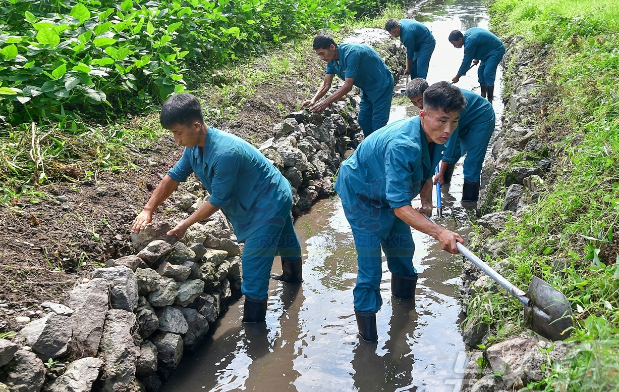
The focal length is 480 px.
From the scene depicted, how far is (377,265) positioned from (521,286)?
99cm

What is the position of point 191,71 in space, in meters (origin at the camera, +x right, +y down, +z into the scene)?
(-1.68, -1.77, 6.84)

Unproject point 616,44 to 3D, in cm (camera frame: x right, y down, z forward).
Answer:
(372, -184, 600)

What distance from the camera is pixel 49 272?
341cm

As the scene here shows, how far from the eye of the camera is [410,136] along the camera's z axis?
129 inches

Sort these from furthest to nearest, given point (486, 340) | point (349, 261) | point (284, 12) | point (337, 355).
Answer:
point (284, 12) > point (349, 261) > point (337, 355) > point (486, 340)

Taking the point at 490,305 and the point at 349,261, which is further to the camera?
the point at 349,261

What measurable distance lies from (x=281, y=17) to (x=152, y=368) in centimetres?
841

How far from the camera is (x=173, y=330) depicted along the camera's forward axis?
371cm

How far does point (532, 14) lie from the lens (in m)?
11.3

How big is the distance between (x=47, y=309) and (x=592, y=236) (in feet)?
11.7

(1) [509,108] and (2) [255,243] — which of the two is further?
(1) [509,108]

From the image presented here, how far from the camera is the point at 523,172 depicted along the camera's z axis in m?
4.76

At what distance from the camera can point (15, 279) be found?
3227 millimetres

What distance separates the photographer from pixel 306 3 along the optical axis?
11.3 meters

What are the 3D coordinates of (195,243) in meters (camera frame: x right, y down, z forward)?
(-1.00, 0.42, 4.24)

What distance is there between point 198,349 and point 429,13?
18618 mm

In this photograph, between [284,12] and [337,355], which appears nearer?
[337,355]

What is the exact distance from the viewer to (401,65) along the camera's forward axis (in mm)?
12756

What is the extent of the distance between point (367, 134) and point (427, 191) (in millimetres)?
3433

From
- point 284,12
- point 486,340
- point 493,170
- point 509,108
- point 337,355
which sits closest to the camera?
point 486,340

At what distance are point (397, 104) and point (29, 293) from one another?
7.93 meters

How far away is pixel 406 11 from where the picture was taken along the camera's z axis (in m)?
19.2
